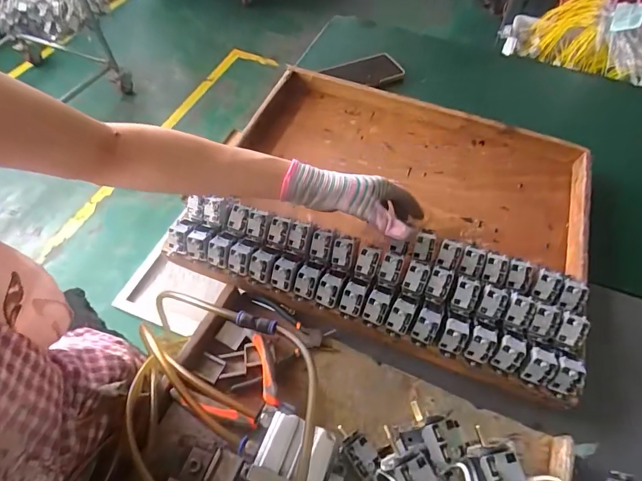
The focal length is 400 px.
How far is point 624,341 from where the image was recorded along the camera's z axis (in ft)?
1.761

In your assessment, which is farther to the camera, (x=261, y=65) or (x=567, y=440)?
(x=261, y=65)

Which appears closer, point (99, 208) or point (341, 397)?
point (341, 397)

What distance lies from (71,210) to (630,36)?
2288 millimetres

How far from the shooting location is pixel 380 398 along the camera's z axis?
0.425m

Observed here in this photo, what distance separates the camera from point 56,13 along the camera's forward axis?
1675mm

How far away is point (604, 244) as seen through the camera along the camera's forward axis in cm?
87.5

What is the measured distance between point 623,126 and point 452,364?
0.681 m

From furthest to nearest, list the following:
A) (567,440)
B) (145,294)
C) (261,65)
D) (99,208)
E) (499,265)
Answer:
(261,65), (99,208), (145,294), (499,265), (567,440)

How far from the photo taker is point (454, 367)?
1.442 feet

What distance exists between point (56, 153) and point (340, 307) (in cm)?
30.6

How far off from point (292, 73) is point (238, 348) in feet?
1.606

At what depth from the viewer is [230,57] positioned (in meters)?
2.107

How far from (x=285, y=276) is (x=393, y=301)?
0.123 meters

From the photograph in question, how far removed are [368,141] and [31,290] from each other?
20.49 inches

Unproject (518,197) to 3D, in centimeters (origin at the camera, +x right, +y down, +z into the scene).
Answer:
(29.7, -6.5, 60.1)

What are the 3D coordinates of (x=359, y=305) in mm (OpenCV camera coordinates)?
(42, 72, 434)

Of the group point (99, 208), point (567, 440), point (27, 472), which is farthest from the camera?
point (99, 208)

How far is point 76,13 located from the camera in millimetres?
1674

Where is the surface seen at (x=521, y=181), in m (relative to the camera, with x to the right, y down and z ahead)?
(0.309, -0.090, 0.615)

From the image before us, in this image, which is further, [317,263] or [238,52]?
[238,52]

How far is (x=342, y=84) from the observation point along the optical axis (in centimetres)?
69.6

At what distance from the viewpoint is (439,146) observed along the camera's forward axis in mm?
653
